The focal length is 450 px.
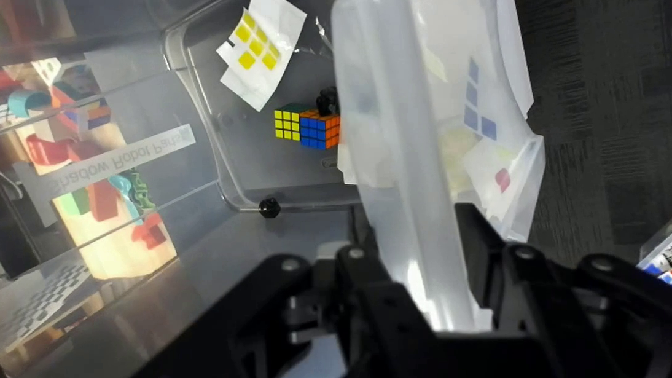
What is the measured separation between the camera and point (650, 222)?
1.22 m

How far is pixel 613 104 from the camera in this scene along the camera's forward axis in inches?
45.43

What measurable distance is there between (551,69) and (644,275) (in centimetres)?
122.5

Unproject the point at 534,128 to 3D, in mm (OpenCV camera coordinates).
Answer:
(557, -171, 1269)

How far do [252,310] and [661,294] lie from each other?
0.10 metres

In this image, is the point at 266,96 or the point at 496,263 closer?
the point at 496,263

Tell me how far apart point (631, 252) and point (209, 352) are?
1.47m

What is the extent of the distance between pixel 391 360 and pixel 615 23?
1.28 metres

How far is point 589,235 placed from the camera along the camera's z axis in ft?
4.31

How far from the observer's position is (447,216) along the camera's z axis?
147 millimetres

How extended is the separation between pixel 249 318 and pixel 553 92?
4.258 ft

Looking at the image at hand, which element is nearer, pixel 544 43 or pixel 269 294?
pixel 269 294

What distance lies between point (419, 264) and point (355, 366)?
6.9 centimetres

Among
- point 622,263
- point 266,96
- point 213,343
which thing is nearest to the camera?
point 213,343

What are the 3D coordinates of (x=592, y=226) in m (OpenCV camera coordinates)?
(0.734, 0.107, 1.300)

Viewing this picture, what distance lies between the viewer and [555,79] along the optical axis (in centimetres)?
119.6

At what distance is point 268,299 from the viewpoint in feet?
0.34

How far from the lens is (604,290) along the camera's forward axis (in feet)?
0.38

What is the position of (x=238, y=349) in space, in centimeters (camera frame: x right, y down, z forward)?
(-2.0, 3.2, 9.0)

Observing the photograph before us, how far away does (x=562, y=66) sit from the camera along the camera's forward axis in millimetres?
1176

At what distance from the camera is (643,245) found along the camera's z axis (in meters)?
1.25

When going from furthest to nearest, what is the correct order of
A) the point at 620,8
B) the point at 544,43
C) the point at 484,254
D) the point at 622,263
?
the point at 544,43 > the point at 620,8 > the point at 484,254 > the point at 622,263

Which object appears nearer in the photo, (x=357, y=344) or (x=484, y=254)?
(x=357, y=344)
